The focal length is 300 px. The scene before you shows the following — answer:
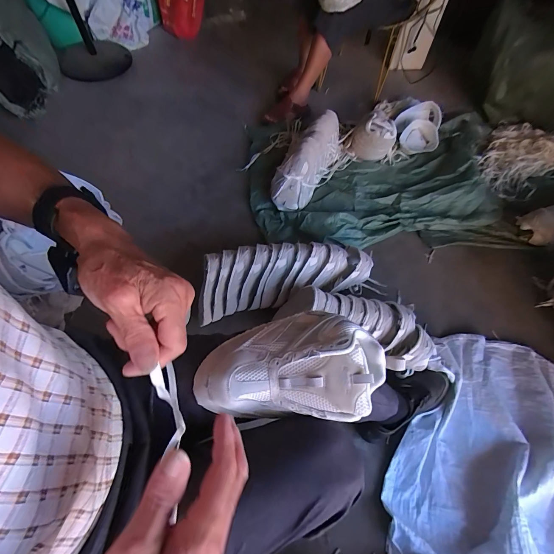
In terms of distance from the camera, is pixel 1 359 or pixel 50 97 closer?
pixel 1 359

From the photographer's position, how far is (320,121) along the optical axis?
1101 mm

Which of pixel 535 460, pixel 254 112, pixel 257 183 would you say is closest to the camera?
pixel 535 460

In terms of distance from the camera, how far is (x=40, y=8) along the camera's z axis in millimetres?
1495

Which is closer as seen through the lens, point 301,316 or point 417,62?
point 301,316

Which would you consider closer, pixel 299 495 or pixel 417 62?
pixel 299 495

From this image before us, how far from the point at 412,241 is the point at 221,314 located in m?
0.704

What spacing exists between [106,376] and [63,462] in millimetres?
131

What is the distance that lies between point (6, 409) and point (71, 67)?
2083mm

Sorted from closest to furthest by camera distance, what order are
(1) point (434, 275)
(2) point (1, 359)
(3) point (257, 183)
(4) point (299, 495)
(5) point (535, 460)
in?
1. (2) point (1, 359)
2. (4) point (299, 495)
3. (5) point (535, 460)
4. (1) point (434, 275)
5. (3) point (257, 183)

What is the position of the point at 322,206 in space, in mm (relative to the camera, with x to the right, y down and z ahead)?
(170, -264, 1117)

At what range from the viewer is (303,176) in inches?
40.14

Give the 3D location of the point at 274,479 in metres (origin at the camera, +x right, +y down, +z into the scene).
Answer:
(-0.003, 0.223, 0.328)

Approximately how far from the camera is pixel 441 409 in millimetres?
758

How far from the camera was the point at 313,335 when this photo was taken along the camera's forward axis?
1.238 feet

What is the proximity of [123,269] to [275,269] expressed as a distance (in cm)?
63.1

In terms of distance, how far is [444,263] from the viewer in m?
1.023

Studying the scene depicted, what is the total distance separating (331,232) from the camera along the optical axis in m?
1.008

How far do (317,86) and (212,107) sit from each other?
564 mm

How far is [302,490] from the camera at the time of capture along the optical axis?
1.054 ft

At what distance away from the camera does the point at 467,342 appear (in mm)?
874

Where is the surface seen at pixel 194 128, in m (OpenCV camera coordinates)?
(-0.431, -0.772, 1.552)

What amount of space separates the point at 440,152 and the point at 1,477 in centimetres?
151.4
